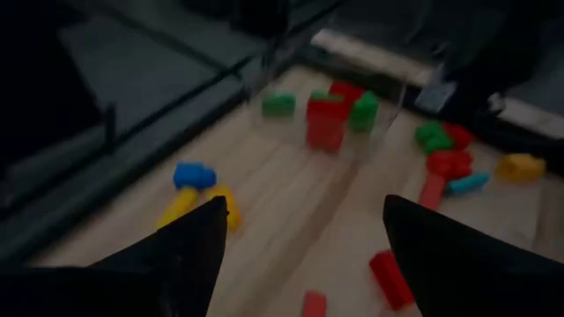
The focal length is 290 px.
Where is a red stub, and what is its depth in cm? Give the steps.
Position in the image: (318, 299)
Opposite edges: (303, 303), (326, 303)
Span in the image = 326 - 303 = 23 px
Actual span ≈ 2.6 cm
Distance = focal length × actual span / span in the image = 290 × 2.6 / 23 = 32.8 cm
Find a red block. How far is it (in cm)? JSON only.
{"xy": [455, 130], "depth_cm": 50.3}
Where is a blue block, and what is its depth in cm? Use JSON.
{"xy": [472, 181], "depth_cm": 44.2}
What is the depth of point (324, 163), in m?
0.483
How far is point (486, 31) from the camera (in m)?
0.485
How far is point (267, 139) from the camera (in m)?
0.513
